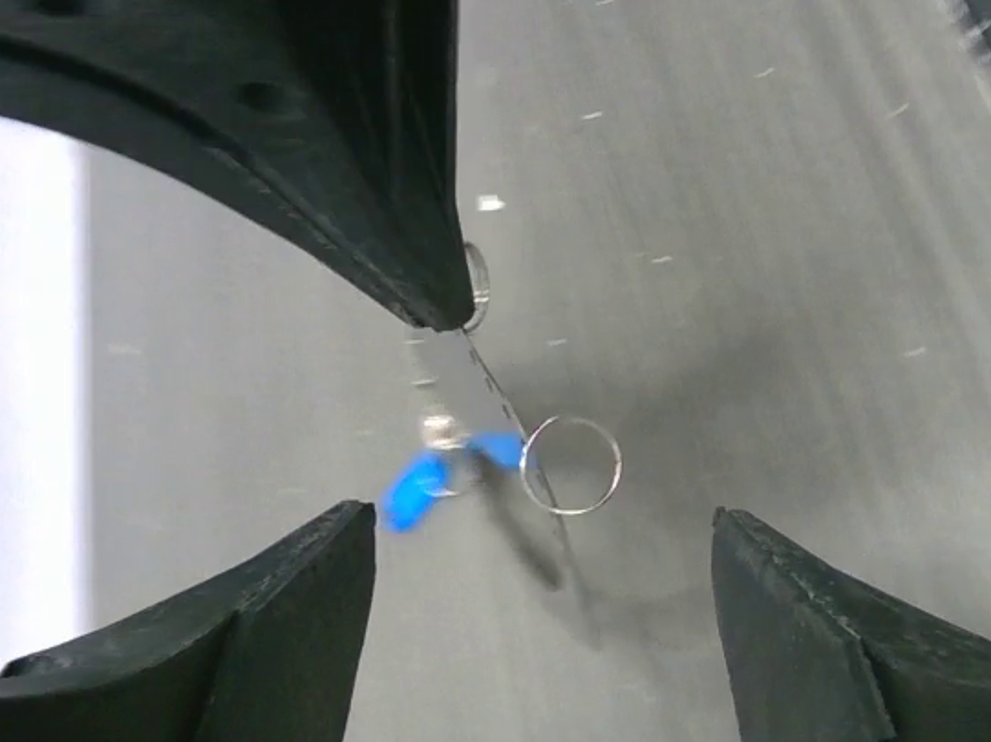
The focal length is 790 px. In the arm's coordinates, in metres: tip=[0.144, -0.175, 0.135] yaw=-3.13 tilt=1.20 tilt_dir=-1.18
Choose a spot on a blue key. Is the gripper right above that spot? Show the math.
Blue key: at (417, 488)
Going straight down, the gripper lands at: (834, 538)
Offset right in the image: about -0.197 m
Offset up in the image: about 0.028 m
Image right, in the arm's axes = (cos(yaw), sin(yaw)) = (cos(-3.13), sin(-3.13)) = (-1.000, -0.012)
Image up, in the arm's axes = (-sin(yaw), cos(yaw)) = (0.012, -1.000)
Move = offset right * image right + offset up * image up = -0.197 * (-1.000, -0.012) + 0.028 * (0.012, -1.000) = (0.197, -0.026) m
New position = tip + move = (0.144, -0.175) + (0.197, -0.026) = (0.341, -0.201) m
Distance to move = sqrt(0.197^2 + (-0.026)^2) = 0.199 m
Lined up (within 0.02 m)? 0.199 >= 0.02, so no
